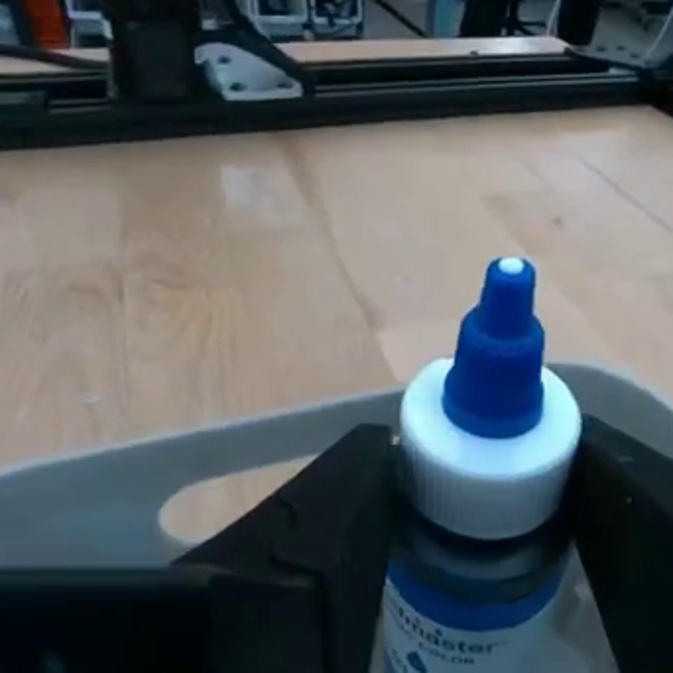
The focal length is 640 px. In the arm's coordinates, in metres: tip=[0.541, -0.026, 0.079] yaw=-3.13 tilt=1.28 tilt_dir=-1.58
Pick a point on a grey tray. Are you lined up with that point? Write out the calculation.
Grey tray: pixel (81, 473)
Spot straight below the gripper: (479, 438)
Gap right in the picture ≈ -0.068 m
Gap up in the picture ≈ -0.003 m
Picture right, in the arm's axes = (cos(yaw), sin(yaw)) = (cos(-3.13), sin(-3.13)) = (-1.000, -0.012)
Picture up, in the arm's axes = (-sin(yaw), cos(yaw)) = (0.012, -1.000)
Move = gap right * picture right + gap up * picture up = -0.068 * (-1.000, -0.012) + (-0.003) * (0.012, -1.000) = (0.068, 0.004) m
Goal = tip + move = (0.541, -0.026) + (0.068, 0.004) = (0.609, -0.022) m
Length of the move = sqrt(0.068^2 + 0.004^2) = 0.068 m
Lined up (within 0.02 m)? 0.068 >= 0.02, so no
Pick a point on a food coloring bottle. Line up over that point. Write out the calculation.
Food coloring bottle: pixel (489, 398)
Spot straight below the gripper: (479, 438)
Gap right in the picture ≈ -0.001 m
Gap up in the picture ≈ -0.010 m, after correcting for the viewing angle (in raw pixels, the point is above the landing spot)
Picture right, in the arm's axes = (cos(yaw), sin(yaw)) = (cos(-3.13), sin(-3.13)) = (-1.000, -0.012)
Picture up, in the arm's axes = (-sin(yaw), cos(yaw)) = (0.012, -1.000)
Move = gap right * picture right + gap up * picture up = -0.001 * (-1.000, -0.012) + (-0.010) * (0.012, -1.000) = (0.001, 0.010) m
Goal = tip + move = (0.541, -0.026) + (0.001, 0.010) = (0.542, -0.016) m
Length of the move = sqrt(0.001^2 + 0.010^2) = 0.010 m
Already lined up (within 0.02 m)? 0.010 < 0.02, so yes
